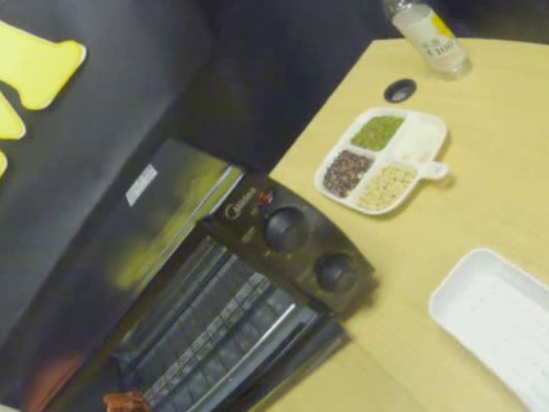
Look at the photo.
- Point (356, 375) is it farther from camera than the open toaster oven seen at (198, 325)? Answer yes or no.
- no
- What's the camera depth reading for point (62, 201)?
- 602 mm, roughly.
- Estimate how far point (270, 79) lies from the open toaster oven seen at (198, 325) in the physical scene.
- I get 517 mm.
- So how much further back is point (150, 152) than point (365, 298), then?
- Close to 236 mm.
